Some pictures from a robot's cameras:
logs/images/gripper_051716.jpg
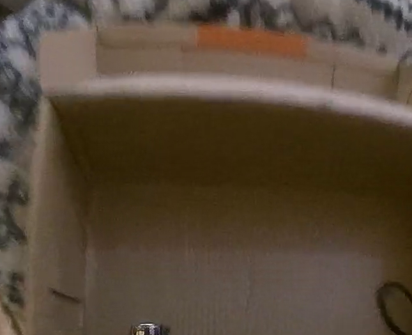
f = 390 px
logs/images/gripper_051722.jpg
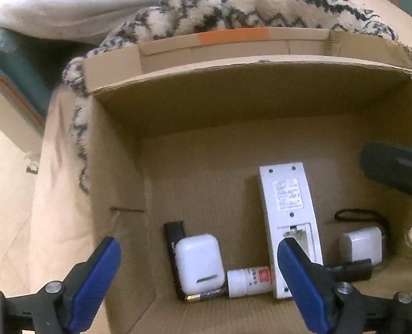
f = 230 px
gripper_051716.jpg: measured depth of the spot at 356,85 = 38.1 centimeters.
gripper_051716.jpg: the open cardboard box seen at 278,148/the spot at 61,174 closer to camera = The spot at 61,174.
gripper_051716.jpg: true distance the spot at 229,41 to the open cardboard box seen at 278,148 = 16.7 centimeters.
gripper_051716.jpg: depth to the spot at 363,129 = 20.4 centimeters.
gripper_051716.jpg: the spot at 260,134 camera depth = 21.4 centimeters.
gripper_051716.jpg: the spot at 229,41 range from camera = 35.7 centimeters.
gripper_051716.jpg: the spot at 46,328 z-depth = 14.8 centimeters.
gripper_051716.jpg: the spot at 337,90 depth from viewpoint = 38.1 centimeters.
